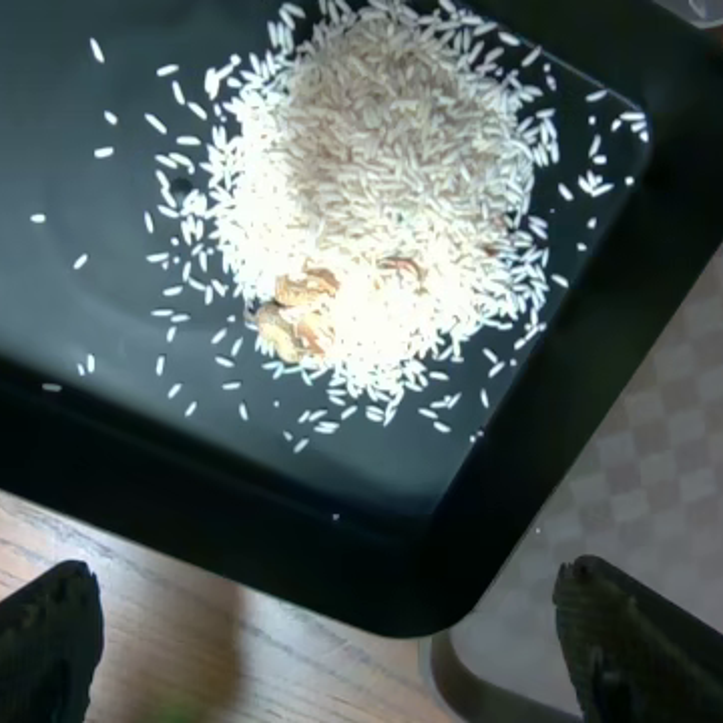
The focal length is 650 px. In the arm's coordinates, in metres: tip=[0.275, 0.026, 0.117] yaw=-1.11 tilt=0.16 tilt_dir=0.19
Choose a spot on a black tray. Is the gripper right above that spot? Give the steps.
Black tray: at (370, 535)
Going straight down, the gripper lands at: (306, 353)
Offset right in the image ≈ 0.023 m
Offset up in the image ≈ -0.071 m
Image right, in the arm's axes = (cos(yaw), sin(yaw)) = (cos(-1.11), sin(-1.11)) = (0.445, -0.896)
Image up, in the arm's axes = (-sin(yaw), cos(yaw)) = (0.896, 0.445)
Move = offset right × image right + offset up × image up = 0.023 × (0.445, -0.896) + (-0.071) × (0.896, 0.445) = (-0.053, -0.052) m
Goal = tip + move = (0.275, 0.026) + (-0.053, -0.052) = (0.222, -0.026) m
Distance to move = √((-0.053)² + (-0.052)²) = 0.074 m
Lined up (within 0.02 m)? 0.074 ≥ 0.02, so no
